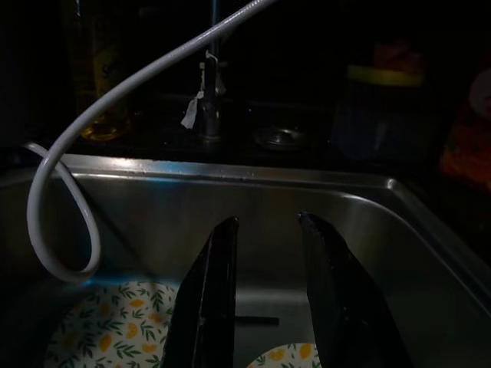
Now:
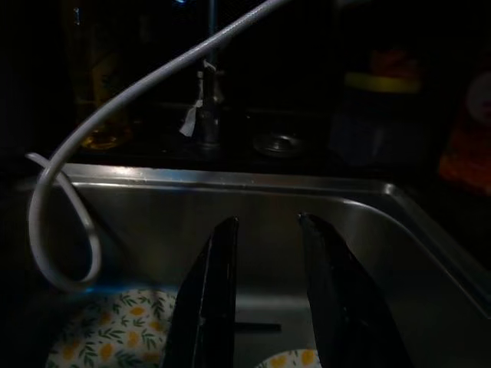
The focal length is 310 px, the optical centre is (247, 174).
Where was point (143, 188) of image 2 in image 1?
[142, 180]
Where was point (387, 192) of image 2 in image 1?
[389, 186]
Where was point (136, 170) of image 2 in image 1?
[135, 162]
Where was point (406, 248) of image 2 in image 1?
[406, 243]
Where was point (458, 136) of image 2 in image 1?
[461, 131]
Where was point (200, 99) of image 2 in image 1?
[201, 90]
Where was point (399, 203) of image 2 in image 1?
[400, 198]
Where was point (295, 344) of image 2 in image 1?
[294, 338]
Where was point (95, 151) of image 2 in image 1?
[95, 142]
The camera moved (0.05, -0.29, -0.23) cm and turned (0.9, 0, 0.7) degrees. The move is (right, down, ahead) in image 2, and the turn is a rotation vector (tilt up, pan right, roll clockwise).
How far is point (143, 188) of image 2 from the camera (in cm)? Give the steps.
In image 1: (142, 180)
Lens distortion: small
With the camera's turn undone = (142, 180) rotated by (-0.9, 0, -0.7) degrees = (142, 186)
Shift in y = 186 - 188 = -2 px, too small to triangulate
Depth by eye ≈ 39.6 cm
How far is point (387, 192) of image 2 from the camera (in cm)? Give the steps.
In image 1: (389, 186)
Lens distortion: small
With the camera's turn undone = (389, 186) rotated by (-0.9, 0, -0.7) degrees = (389, 189)
Shift in y = 189 - 192 = -3 px, too small to triangulate
Depth by eye ≈ 40.9 cm
